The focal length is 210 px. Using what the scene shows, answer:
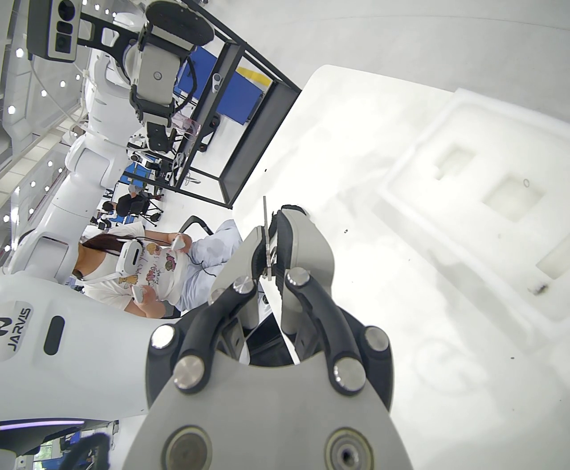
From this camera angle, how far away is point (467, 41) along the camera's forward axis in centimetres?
84.8

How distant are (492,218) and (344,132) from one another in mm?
361

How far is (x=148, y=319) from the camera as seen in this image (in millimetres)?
524

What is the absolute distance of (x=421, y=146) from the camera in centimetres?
33.9

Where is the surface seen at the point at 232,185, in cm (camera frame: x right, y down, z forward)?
(-29.6, -26.5, 136.0)

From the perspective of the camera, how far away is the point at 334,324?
70mm

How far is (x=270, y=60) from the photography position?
230.5cm

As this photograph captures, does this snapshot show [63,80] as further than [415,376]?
Yes

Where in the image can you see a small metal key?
(266, 222)

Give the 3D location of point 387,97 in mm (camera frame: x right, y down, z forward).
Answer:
(236, -281, 442)

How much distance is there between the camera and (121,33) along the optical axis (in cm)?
23.5

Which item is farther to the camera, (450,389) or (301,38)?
(301,38)

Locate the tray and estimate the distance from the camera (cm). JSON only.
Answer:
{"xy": [482, 222], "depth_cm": 26.2}

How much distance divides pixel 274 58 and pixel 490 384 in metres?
2.882

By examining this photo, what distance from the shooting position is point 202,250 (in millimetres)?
1081

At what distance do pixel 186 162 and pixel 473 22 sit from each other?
1.531 meters

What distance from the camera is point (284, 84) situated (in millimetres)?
1140

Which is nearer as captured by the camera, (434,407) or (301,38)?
(434,407)

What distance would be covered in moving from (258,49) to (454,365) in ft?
11.380
